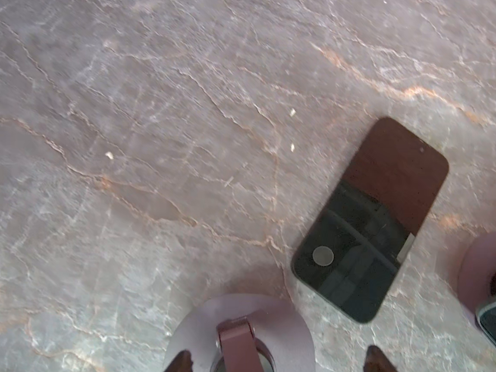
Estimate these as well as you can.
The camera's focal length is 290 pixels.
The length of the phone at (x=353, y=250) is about 5.7 inches.
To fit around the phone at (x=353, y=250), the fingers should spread 2.8 inches.
